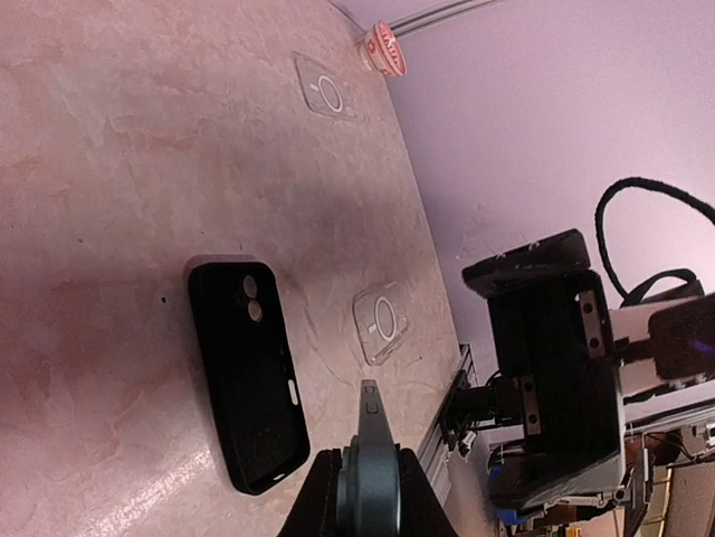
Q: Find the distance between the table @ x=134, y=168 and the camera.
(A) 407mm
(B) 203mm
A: B
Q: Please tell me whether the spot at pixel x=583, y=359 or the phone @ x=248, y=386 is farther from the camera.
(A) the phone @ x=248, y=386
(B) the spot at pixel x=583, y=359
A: A
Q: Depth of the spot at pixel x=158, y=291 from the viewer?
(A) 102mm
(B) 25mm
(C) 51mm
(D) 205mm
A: D
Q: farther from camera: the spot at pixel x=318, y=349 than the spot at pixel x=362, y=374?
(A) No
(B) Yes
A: A
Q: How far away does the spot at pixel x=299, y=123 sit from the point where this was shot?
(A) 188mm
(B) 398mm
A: B
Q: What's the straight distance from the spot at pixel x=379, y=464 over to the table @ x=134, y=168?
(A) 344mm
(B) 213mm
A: B
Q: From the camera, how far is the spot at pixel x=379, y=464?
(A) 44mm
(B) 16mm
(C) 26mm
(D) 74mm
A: D
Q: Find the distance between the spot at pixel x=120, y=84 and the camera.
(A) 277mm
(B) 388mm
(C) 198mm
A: C
